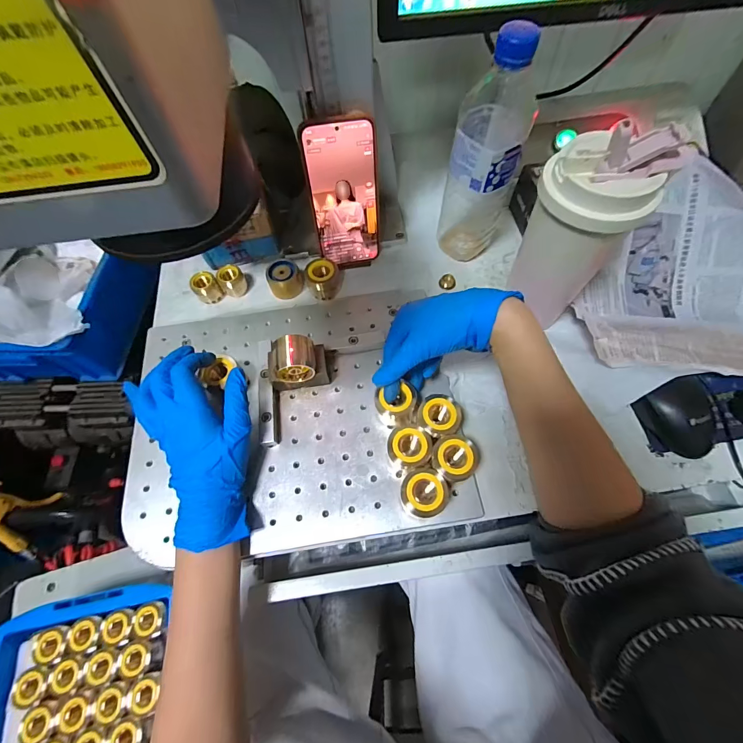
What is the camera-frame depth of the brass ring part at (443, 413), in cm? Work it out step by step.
Edges: (418, 416), (462, 416)
True span across the line of sight: about 4.4 cm
Span in pixels = 462 - 418 = 44 px
Focal length: about 360 px
Depth = focal length * true span / span in pixels = 360 * 4.4 / 44 = 36.0 cm
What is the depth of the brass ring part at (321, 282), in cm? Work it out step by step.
Edges: (323, 257), (323, 301)
True span across the line of sight: about 5.3 cm
Span in pixels = 301 - 257 = 44 px
Depth = focal length * true span / span in pixels = 360 * 5.3 / 44 = 43.4 cm
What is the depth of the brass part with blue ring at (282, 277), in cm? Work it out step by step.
Edges: (284, 259), (284, 300)
True span across the line of sight: about 5.1 cm
Span in pixels = 300 - 259 = 41 px
Depth = focal length * true span / span in pixels = 360 * 5.1 / 41 = 44.8 cm
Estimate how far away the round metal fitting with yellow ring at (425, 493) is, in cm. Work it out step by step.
Edges: (424, 468), (424, 518)
True span across the line of sight: about 4.5 cm
Span in pixels = 518 - 468 = 50 px
Depth = focal length * true span / span in pixels = 360 * 4.5 / 50 = 32.4 cm
